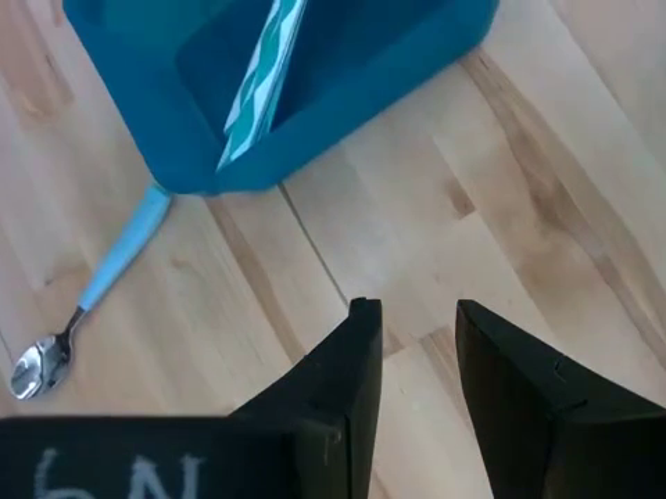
[request] Should a person facing the camera turn right to look at the spoon at pixel (45, 361)?
[reply] yes
[request] Swinging the camera left or right: which one points it more at the blue tray at pixel (168, 46)?
[reply] left
[request] Is the spoon at pixel (45, 361) closer to the left or right edge of the photo?
[reply] left
